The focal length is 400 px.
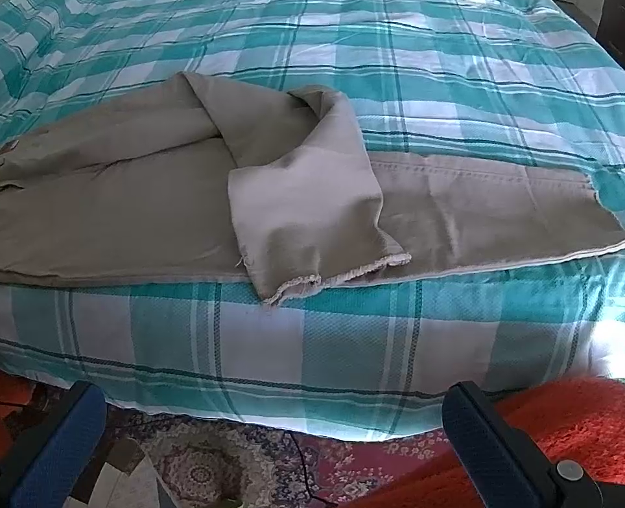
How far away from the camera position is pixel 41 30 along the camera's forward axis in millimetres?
825

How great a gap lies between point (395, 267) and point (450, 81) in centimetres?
40.9

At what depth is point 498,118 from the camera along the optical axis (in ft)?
1.74

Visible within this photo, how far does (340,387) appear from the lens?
0.37 metres

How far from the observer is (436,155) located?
47.8 cm

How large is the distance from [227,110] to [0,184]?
1.302ft

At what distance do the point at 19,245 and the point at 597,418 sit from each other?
0.65m

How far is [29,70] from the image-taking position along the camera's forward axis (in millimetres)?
788

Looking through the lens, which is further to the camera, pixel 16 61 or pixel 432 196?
pixel 16 61

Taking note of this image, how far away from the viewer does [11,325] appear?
391mm

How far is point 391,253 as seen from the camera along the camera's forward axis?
34.5 cm

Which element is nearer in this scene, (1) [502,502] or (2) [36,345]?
(1) [502,502]

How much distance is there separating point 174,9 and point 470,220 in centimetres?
97.9

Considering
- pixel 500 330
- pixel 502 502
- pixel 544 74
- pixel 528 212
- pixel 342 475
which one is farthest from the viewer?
pixel 342 475

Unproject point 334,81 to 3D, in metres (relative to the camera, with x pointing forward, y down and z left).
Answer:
(0.601, -0.274, -0.039)

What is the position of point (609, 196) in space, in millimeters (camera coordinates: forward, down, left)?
(426, -80, -400)

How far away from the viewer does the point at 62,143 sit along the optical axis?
56.6 centimetres

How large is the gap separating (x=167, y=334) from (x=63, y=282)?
0.14m

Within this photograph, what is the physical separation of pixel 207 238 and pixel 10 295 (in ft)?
0.87

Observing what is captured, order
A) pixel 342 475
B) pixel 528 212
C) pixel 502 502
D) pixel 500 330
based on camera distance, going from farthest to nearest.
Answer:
1. pixel 342 475
2. pixel 528 212
3. pixel 500 330
4. pixel 502 502

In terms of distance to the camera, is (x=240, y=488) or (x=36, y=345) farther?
(x=240, y=488)

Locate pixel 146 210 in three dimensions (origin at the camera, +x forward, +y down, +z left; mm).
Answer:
(452, -54, 198)

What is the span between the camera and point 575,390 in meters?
0.28
